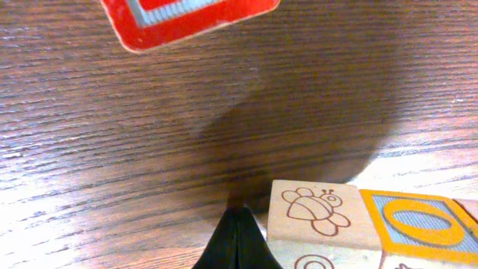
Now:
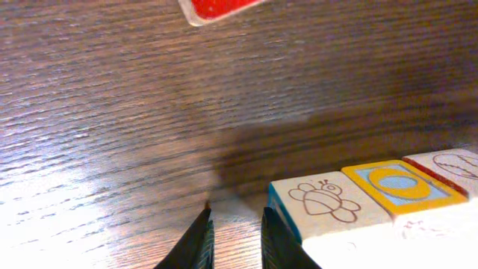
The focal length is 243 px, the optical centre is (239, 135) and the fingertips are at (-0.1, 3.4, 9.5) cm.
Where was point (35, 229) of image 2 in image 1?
out of view
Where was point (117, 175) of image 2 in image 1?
[55, 199]
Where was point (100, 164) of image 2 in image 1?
[35, 186]
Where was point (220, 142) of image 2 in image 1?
[170, 166]
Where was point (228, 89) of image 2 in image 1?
[180, 112]
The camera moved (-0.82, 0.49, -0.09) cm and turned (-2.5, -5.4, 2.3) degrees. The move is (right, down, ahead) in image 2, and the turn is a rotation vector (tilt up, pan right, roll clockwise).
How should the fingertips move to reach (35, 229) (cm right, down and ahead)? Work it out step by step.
Match in image 1: out of view, so can't triangulate
Depth ≈ 8.4 cm
Right of the camera = (x − centre x) × depth / focal length = (35 − 239) × 8.4 / 243 = -7.1 cm
Down from the camera = (y − centre y) × depth / focal length = (229 − 135) × 8.4 / 243 = 3.2 cm
Offset = (right, down, depth) − fingertips = (-7.1, 3.2, 8.4) − (-0.1, 3.4, 9.5) = (-7.0, -0.2, -1.1) cm
Between the fingers? no
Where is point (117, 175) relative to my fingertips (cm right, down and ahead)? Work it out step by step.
Match in image 1: (55, 199)
Lens distortion: small
Corrected for the turn = (55, 199) rotated by (2.5, 5.4, -2.3) degrees = (93, 191)
Parallax in x = 93 − 117 = -24 px
Pixels from centre = 93 − 239 = -146 px
Depth = (focal length × move right − pixels from centre × move ahead) / parallax = (243 × (-0.82) − (-146) × (-0.09)) / (-24) = (-199.26 − 13.14) / (-24) = -212.4 / (-24) = 8.8 cm
Right of the camera = (x − centre x) × depth / focal length = (117 − 239) × 8.8 / 243 = -4.4 cm
Down from the camera = (y − centre y) × depth / focal length = (175 − 135) × 8.8 / 243 = 1.4 cm
Offset = (right, down, depth) − fingertips = (-4.4, 1.4, 8.8) − (-0.1, 3.4, 9.5) = (-4.3, -2.0, -0.7) cm
Between the fingers? no
